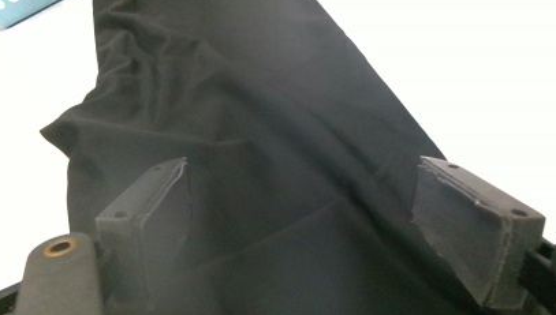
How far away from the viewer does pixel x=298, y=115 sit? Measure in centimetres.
17.2 centimetres.
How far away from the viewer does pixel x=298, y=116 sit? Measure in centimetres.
17.2 centimetres.
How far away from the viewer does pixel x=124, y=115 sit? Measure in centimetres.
20.2 centimetres.
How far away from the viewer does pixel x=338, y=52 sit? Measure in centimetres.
20.8 centimetres.
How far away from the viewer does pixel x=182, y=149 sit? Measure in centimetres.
17.5 centimetres.
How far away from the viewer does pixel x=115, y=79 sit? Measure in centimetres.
22.2 centimetres.
